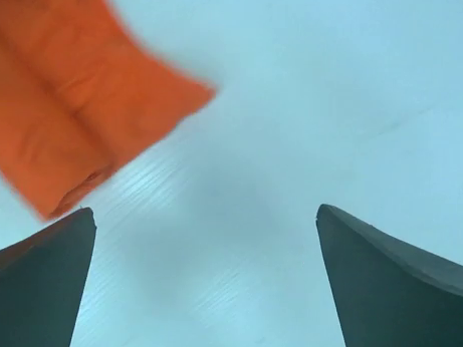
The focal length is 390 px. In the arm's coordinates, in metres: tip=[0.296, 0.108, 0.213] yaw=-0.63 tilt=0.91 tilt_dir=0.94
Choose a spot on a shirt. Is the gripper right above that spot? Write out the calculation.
Shirt: pixel (47, 114)
Where the gripper would land: (206, 189)
Error right in the picture ≈ -0.139 m
Error up in the picture ≈ 0.066 m
Picture right, in the arm's axes = (cos(yaw), sin(yaw)) = (cos(-0.63), sin(-0.63)) = (0.808, -0.589)
Picture up, in the arm's axes = (-sin(yaw), cos(yaw)) = (0.589, 0.808)
Move = error right × picture right + error up × picture up = -0.139 × (0.808, -0.589) + 0.066 × (0.589, 0.808) = (-0.073, 0.135) m
Target = tip + move = (0.296, 0.108) + (-0.073, 0.135) = (0.223, 0.243) m
Length of the move = √((-0.073)² + 0.135²) = 0.153 m
Lined up (within 0.02 m)? 0.153 ≥ 0.02, so no
